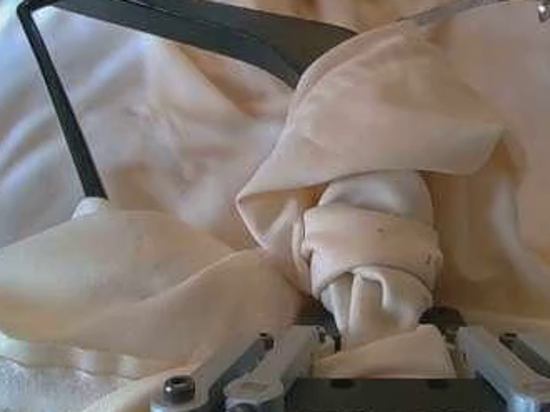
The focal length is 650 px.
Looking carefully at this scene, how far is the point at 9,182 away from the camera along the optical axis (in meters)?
0.425

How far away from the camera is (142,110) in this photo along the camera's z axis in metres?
0.444

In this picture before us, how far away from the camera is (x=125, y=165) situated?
41.1cm

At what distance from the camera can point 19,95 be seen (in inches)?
19.32

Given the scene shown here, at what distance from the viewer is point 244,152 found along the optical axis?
393 mm

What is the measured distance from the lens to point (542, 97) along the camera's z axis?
0.424m

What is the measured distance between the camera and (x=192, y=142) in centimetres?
41.0

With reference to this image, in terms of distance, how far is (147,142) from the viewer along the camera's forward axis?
421mm

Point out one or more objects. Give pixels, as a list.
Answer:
- shirt [367, 251]
